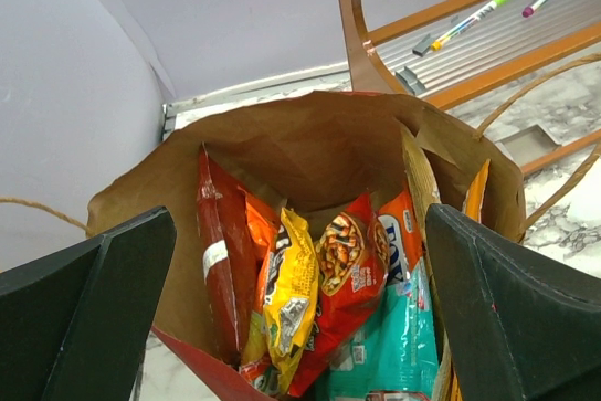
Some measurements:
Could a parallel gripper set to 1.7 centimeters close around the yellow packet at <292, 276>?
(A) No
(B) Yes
A
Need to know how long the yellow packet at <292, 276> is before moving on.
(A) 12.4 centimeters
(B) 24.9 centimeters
A
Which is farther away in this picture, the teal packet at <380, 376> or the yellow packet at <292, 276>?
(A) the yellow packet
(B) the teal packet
A
